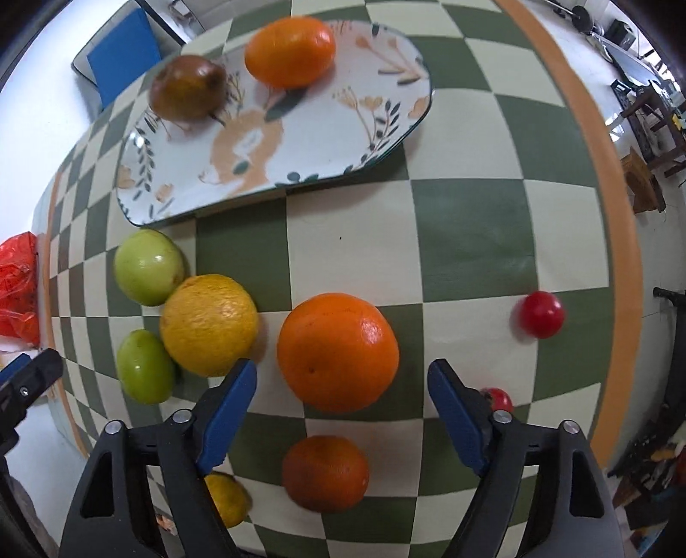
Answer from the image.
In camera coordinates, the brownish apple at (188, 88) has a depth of 12 centimeters.
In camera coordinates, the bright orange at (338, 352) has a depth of 11 centimeters.
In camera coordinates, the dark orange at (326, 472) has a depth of 12 centimeters.
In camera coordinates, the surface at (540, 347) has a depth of 13 centimeters.
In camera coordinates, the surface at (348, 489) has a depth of 12 centimeters.
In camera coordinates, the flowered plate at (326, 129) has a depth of 15 centimeters.
